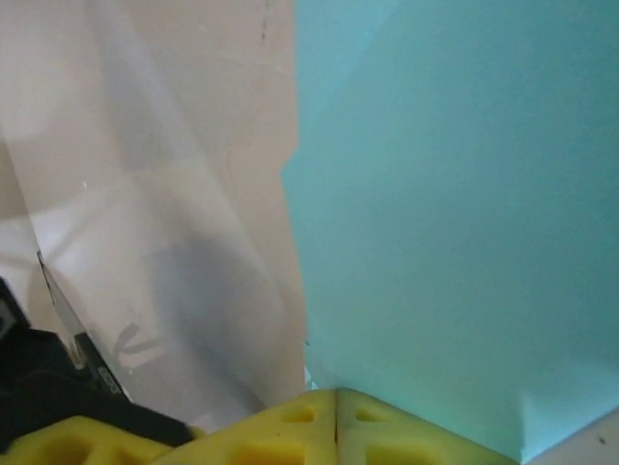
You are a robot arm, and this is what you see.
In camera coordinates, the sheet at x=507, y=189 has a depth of five centimetres.
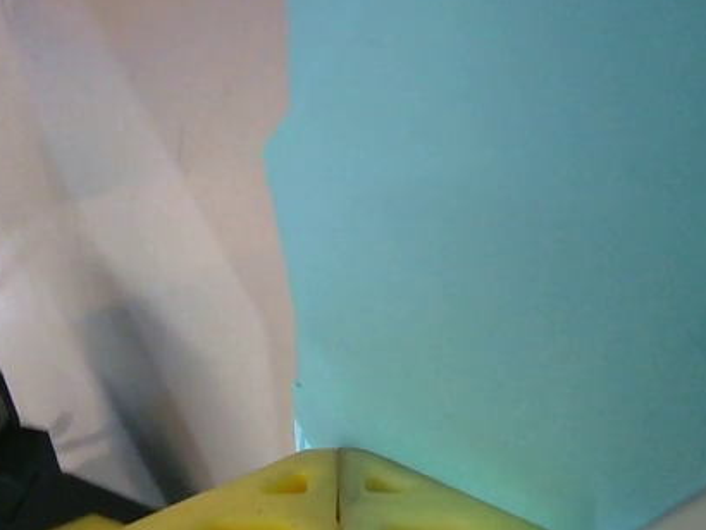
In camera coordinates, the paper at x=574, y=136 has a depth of five centimetres.
